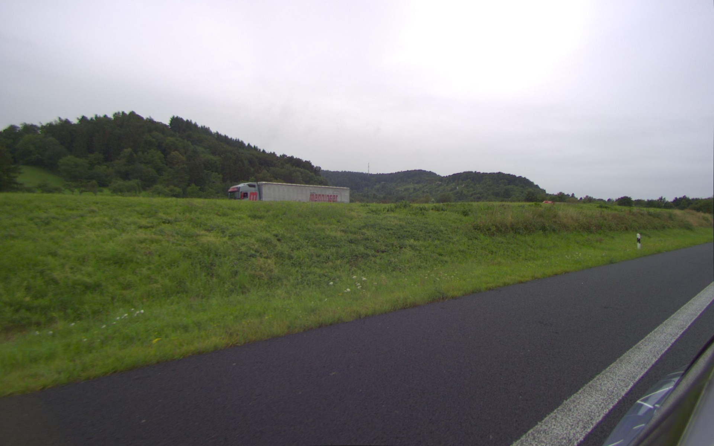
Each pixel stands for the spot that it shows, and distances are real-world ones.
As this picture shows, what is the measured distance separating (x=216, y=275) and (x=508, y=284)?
265 inches

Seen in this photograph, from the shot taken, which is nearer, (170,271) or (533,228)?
(170,271)

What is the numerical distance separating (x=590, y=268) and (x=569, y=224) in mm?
13517

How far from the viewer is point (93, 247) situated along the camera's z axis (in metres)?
7.76

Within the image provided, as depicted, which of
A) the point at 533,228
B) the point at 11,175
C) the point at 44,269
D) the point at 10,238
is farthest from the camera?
the point at 11,175

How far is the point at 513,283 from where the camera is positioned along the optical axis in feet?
28.5

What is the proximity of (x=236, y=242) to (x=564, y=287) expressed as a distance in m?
8.11

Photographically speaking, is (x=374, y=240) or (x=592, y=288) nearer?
(x=592, y=288)

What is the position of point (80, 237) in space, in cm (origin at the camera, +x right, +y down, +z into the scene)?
(-617, 42, 838)

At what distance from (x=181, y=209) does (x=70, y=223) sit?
11.4 feet

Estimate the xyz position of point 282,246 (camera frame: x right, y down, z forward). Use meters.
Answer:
(-1.92, 0.74, 10.24)

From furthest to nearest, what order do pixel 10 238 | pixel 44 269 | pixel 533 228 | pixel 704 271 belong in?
pixel 533 228 > pixel 704 271 > pixel 10 238 > pixel 44 269

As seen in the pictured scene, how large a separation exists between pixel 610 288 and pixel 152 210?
41.8 ft

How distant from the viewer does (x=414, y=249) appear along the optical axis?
13023 millimetres

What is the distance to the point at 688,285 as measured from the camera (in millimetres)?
8627

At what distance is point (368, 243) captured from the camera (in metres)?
12.3

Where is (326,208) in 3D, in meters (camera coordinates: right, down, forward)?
(-1.22, -0.45, 17.37)

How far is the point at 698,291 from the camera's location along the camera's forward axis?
7.98 m

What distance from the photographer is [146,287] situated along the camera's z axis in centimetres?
693

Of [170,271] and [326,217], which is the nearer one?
[170,271]

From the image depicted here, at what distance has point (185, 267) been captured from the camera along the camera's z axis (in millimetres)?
7873

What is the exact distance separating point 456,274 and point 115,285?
304 inches

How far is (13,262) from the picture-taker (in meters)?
6.67
